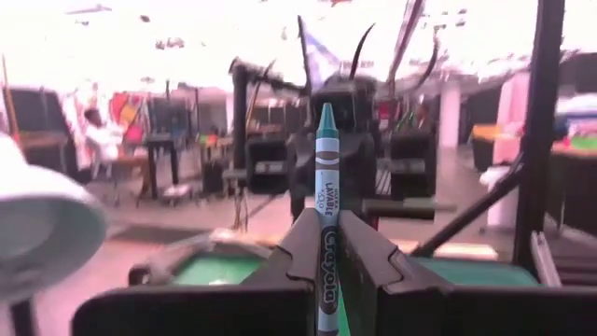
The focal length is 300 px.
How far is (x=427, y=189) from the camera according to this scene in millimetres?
270

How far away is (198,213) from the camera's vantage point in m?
3.87

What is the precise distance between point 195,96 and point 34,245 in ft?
13.57

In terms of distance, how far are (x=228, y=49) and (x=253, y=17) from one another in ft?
1.71

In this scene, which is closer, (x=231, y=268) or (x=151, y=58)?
(x=231, y=268)

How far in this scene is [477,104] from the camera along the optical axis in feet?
11.31

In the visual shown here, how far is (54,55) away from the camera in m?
3.78

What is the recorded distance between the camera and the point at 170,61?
3932 millimetres

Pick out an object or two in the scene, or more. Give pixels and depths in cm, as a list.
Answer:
- crayon [326,200]: 10.1 cm

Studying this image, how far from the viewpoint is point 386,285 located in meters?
0.06

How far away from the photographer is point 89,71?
152.43 inches

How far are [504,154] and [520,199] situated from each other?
307.5 centimetres

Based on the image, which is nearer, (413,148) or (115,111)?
(413,148)

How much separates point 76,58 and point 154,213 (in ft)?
7.26

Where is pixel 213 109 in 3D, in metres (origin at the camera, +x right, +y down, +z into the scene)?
(-1.195, -0.830, 4.095)

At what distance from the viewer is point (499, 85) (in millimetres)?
3356

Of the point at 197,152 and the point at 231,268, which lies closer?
the point at 231,268

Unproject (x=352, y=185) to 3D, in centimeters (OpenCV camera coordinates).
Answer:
(4.4, 1.3, 26.3)
